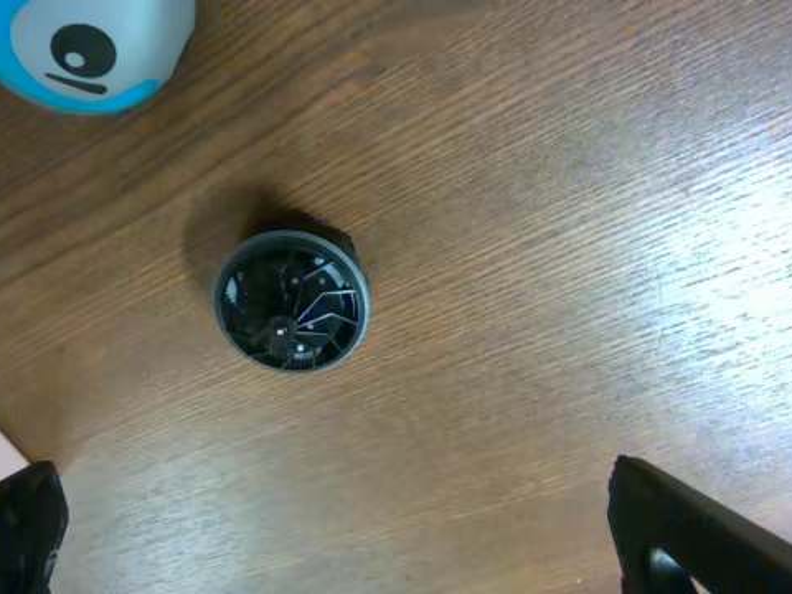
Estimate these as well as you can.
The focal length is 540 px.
In image coordinates where x increases rightward, what sign, positive or negative, does the horizontal displacement from the blue toy at (83, 55) to the black round disc toy at (291, 296) have? Answer in JSON.

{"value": "positive"}

Would rotating the camera to the right push the blue toy at (83, 55) further from the centre of view? Answer in JSON.

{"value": "yes"}

